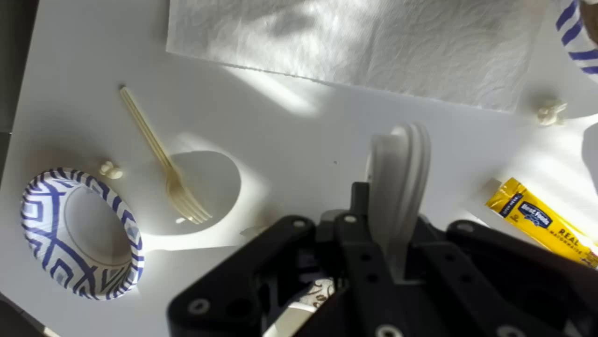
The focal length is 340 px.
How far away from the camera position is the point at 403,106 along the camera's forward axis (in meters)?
0.27

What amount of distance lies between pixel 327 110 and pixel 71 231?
0.34m

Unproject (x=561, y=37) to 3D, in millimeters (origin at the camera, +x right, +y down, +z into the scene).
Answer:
(161, -82, 212)

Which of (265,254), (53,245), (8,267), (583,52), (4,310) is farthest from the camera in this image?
(4,310)

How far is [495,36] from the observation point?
0.23 m

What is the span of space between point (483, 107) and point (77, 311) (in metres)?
0.53

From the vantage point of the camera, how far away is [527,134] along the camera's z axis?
254 millimetres

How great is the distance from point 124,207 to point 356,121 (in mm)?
237

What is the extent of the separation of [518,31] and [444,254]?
0.648 ft

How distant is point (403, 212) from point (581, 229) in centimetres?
22.7

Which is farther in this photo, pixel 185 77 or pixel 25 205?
pixel 25 205

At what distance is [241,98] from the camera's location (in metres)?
0.31

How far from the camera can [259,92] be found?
300 millimetres

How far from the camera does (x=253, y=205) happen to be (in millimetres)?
335

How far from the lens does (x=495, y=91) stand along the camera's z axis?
0.775 ft

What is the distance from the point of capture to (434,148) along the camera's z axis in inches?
10.78

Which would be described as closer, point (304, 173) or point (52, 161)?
point (304, 173)

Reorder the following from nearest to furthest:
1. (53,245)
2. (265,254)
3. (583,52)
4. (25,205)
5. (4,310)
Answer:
(265,254) < (583,52) < (25,205) < (53,245) < (4,310)

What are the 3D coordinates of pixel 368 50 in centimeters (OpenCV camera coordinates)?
(5.2, -9.2, 26.4)

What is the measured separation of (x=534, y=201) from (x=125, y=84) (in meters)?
0.37

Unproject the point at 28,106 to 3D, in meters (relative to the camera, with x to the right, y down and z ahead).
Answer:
(-0.297, -0.069, 0.372)

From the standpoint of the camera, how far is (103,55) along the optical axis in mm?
330

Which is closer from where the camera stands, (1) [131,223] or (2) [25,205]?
(1) [131,223]
